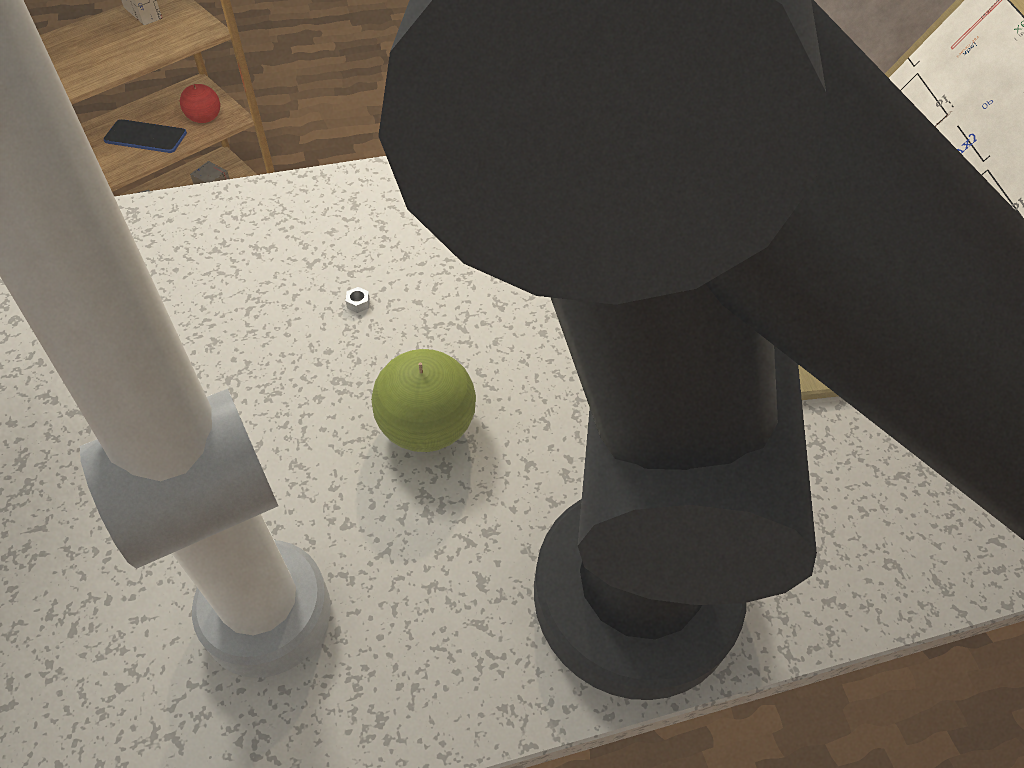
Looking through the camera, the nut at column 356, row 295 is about 725mm away.
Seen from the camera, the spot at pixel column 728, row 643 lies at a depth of 523mm.
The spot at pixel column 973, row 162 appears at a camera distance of 716mm.
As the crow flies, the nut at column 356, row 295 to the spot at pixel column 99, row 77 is 1106mm.
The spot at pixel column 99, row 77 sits 1500mm from the camera.
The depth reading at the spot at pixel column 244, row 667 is 513mm.
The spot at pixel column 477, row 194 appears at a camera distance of 216mm.
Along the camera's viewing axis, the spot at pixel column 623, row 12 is 171mm out.
